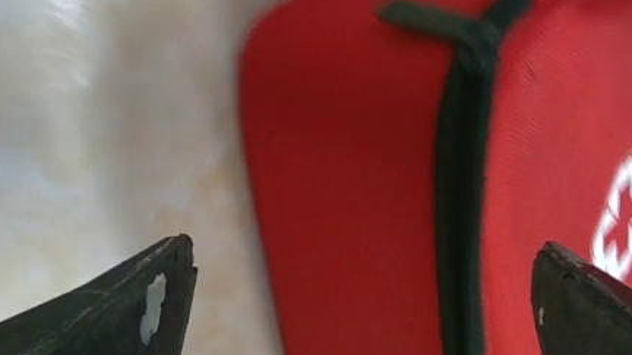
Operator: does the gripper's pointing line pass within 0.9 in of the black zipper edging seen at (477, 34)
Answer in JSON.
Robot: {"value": false}
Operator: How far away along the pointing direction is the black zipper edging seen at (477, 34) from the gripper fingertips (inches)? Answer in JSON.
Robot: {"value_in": 1.9}
